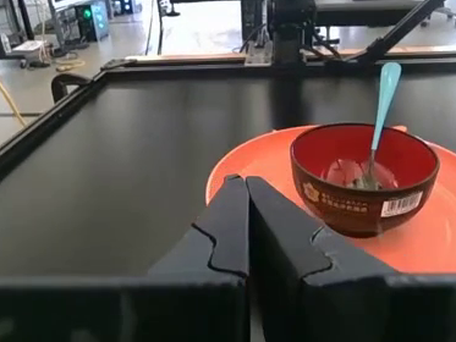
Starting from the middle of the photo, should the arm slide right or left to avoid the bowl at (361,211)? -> Left.
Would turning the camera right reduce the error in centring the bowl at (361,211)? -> Yes.
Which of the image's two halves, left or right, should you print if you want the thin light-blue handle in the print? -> Right.
